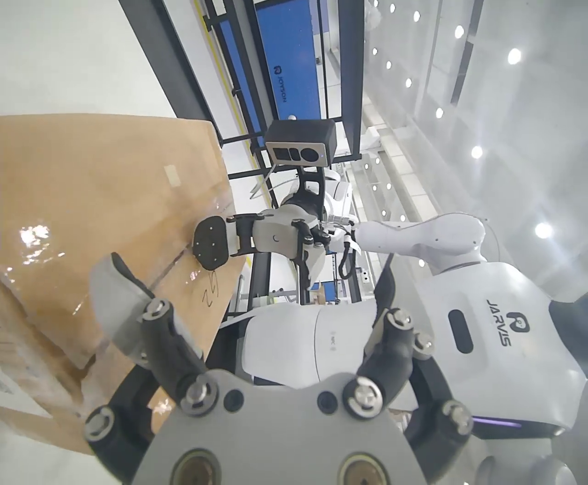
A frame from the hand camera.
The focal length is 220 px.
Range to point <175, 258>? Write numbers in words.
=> two hundred two millimetres
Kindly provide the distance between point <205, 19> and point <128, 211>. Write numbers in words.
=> two thousand eight hundred nine millimetres
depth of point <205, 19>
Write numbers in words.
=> one thousand nine hundred eleven millimetres
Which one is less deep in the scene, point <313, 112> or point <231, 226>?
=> point <231, 226>
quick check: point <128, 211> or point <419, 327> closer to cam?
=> point <419, 327>
